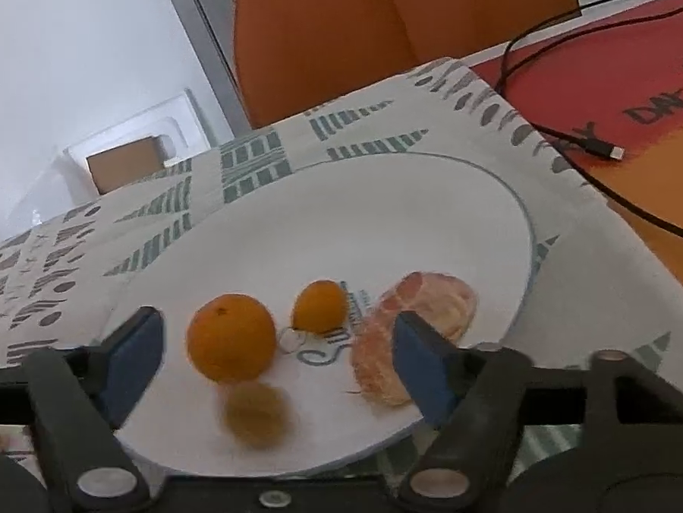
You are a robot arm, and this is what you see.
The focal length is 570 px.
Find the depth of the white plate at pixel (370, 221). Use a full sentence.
In this image, the depth of the white plate at pixel (370, 221) is roughly 30.3 centimetres.
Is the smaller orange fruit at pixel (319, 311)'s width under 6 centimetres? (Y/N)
Y
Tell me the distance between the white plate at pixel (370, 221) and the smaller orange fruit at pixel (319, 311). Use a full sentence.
Measured in 3D, the distance from the white plate at pixel (370, 221) to the smaller orange fruit at pixel (319, 311) is 6.8 centimetres.
